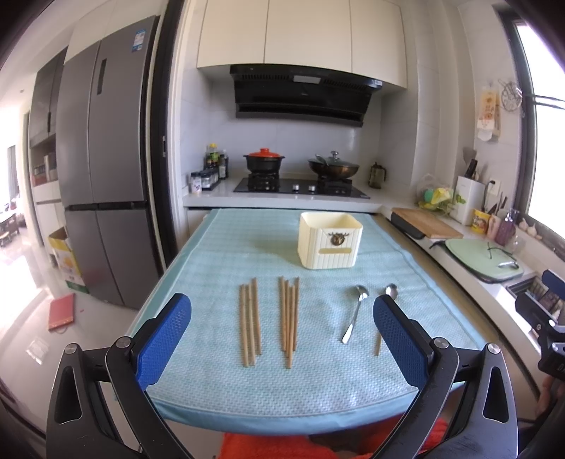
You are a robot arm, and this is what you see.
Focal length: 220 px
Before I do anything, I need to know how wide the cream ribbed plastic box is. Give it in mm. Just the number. 174
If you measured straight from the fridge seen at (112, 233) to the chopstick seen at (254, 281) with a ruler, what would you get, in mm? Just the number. 1036
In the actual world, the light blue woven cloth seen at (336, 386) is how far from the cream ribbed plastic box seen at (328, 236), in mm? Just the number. 367
